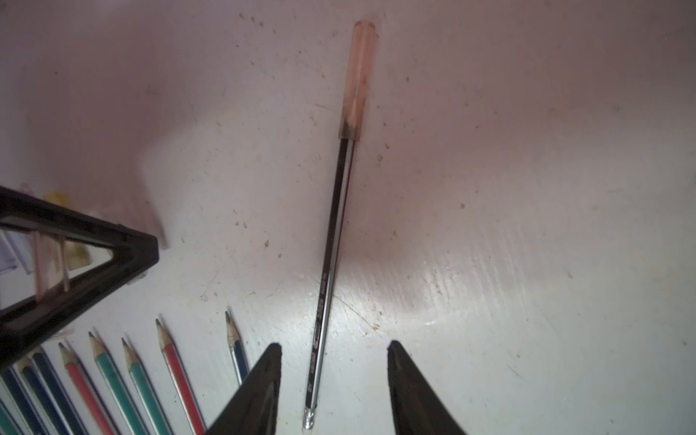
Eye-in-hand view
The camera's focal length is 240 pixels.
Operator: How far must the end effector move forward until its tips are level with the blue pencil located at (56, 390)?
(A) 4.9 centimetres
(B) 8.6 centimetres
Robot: A
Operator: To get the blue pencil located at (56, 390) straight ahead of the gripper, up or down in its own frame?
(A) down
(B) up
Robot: A
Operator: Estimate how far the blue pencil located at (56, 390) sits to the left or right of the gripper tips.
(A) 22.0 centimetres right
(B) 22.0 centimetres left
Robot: B
